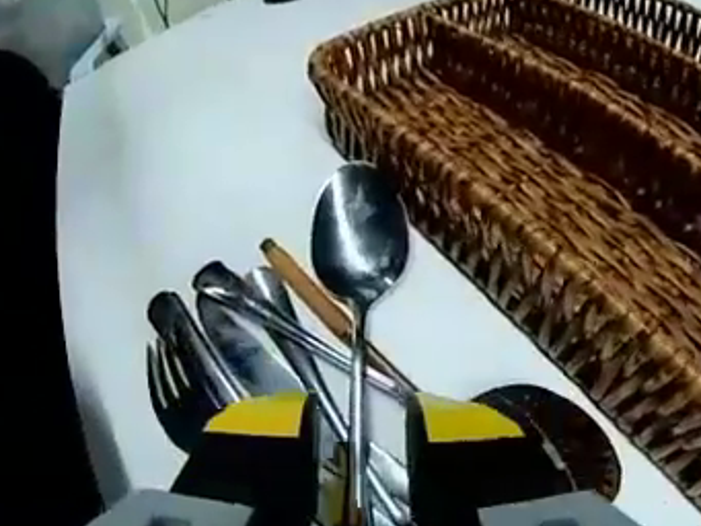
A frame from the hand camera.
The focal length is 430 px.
the spoon located at (358, 241) distance from lens: 179 mm
the brown wicker tray located at (642, 194) camera distance: 163 mm
the surface at (241, 50) distance to camera: 341 mm
